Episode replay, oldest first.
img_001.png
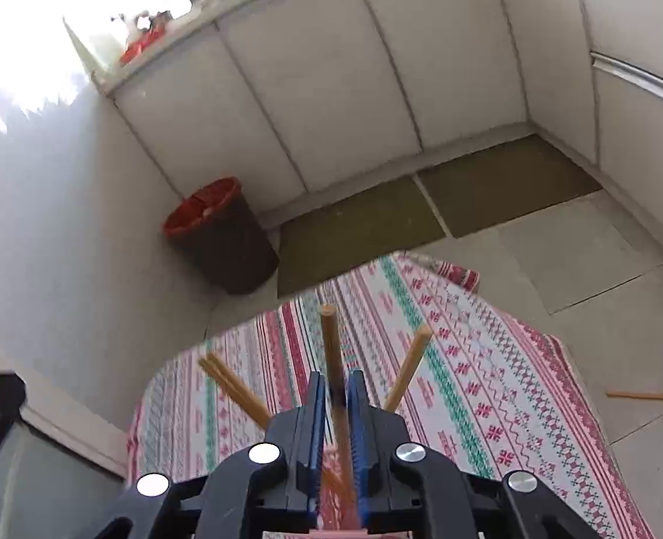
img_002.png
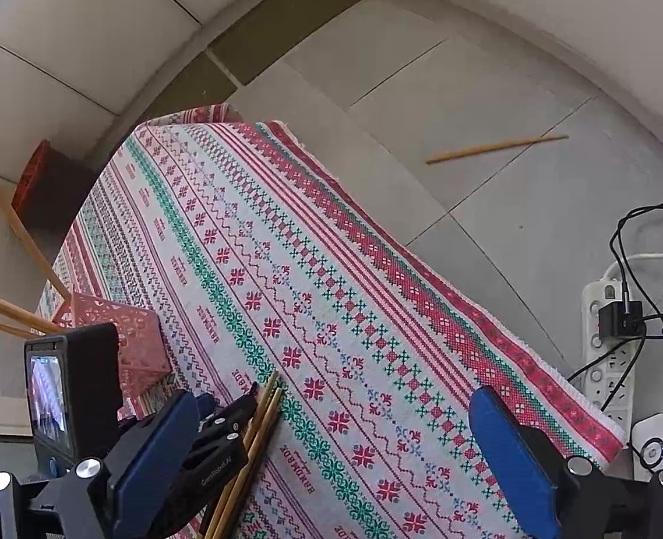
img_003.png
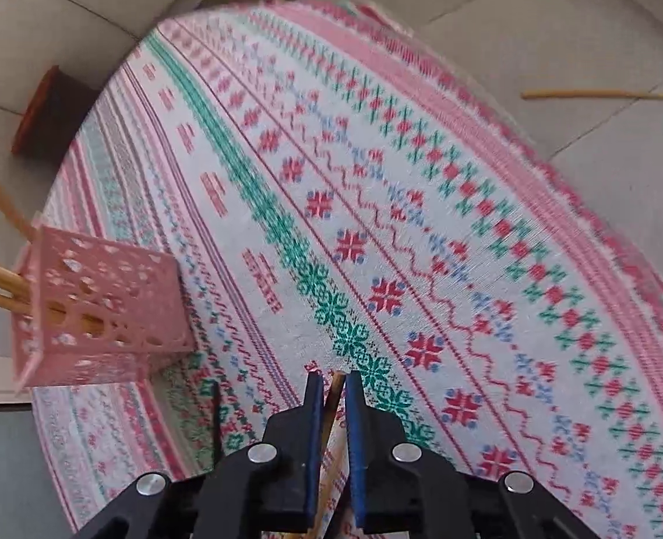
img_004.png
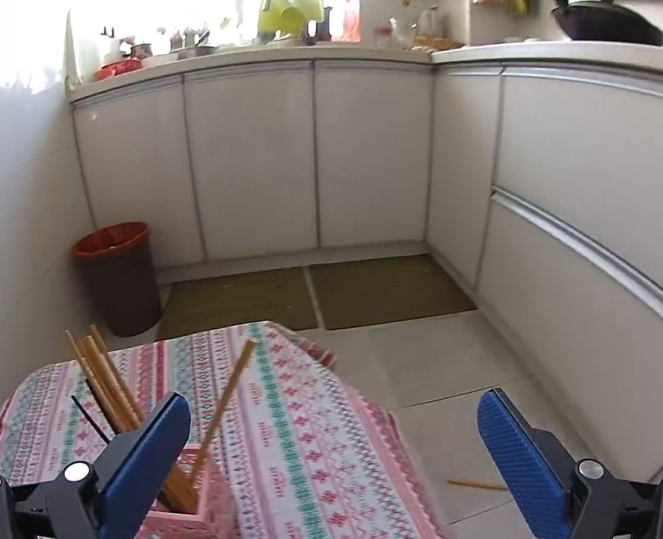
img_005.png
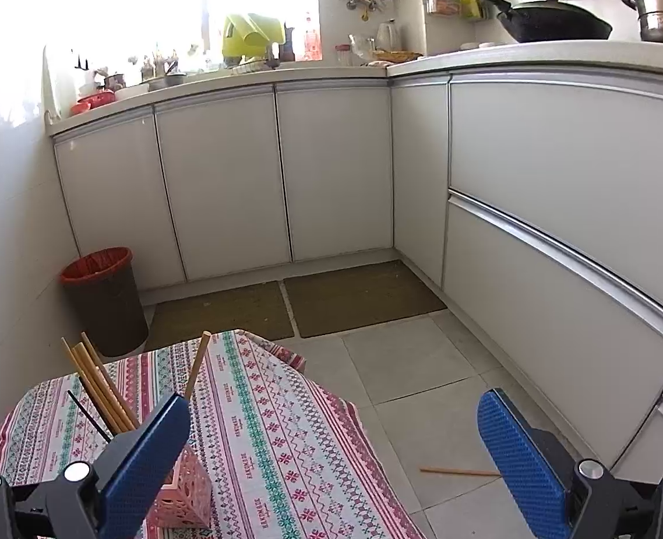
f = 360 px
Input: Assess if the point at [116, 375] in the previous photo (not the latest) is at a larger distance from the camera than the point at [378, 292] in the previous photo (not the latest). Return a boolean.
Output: False
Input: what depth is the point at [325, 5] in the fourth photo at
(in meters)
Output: 1.371
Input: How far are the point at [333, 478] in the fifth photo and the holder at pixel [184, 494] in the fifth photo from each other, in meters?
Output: 0.177
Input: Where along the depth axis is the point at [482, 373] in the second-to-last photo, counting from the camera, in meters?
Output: 0.837
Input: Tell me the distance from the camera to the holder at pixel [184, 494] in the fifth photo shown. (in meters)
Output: 0.283
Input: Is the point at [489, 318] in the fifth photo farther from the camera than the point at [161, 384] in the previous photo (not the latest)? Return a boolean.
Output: True
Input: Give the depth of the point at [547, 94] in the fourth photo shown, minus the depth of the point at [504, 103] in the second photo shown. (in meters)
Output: 0.082
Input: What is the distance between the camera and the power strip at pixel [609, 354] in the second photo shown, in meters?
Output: 0.334
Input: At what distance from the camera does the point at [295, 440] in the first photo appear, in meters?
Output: 0.083
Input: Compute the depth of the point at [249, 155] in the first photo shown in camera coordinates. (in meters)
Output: 1.097
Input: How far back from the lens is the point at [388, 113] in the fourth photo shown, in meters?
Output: 1.112
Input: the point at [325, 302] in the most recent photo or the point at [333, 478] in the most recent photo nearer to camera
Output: point at [333, 478] in the most recent photo
